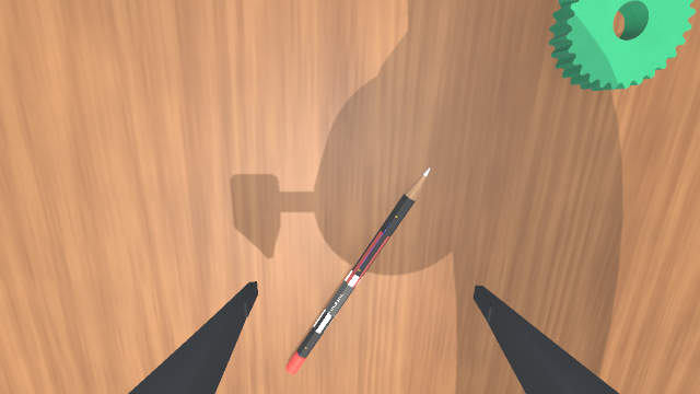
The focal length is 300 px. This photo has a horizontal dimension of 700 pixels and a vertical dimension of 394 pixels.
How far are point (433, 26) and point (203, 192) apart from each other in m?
0.141

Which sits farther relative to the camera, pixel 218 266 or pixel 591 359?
pixel 591 359

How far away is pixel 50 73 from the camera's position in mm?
143

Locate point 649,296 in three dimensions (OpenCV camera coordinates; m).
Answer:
(0.184, 0.061, 0.187)

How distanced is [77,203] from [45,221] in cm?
2.1

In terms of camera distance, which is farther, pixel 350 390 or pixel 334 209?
pixel 350 390

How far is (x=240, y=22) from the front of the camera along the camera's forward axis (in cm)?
13.9

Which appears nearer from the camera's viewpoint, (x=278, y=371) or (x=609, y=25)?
(x=609, y=25)

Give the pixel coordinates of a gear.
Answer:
(608, 55)

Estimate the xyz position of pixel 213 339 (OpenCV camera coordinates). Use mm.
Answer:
(-47, 49, 105)

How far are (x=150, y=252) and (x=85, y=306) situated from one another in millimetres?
55

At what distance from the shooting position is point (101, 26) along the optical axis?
13.8 cm

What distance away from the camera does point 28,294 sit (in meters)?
0.173

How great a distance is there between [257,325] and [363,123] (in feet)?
0.442

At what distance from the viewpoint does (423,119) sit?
0.154 metres

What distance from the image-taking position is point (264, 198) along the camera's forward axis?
0.162 meters

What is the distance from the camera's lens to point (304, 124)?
0.152m

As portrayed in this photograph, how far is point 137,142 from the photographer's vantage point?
0.500 ft

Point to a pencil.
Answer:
(356,274)
